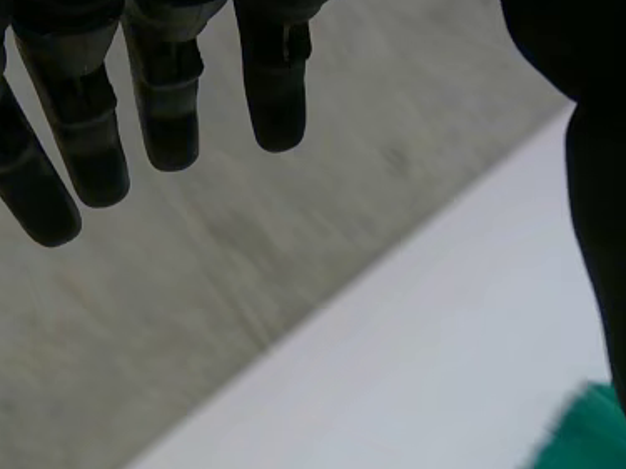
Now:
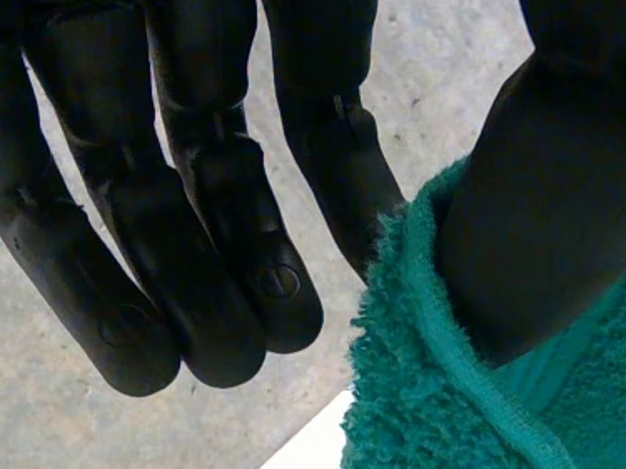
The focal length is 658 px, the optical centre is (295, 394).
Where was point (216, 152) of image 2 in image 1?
moved
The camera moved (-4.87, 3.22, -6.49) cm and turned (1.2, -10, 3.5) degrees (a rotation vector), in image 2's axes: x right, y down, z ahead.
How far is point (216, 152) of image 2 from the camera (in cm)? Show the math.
Same point in image 1: it moved, so can't triangulate
Depth ≈ 13.5 cm
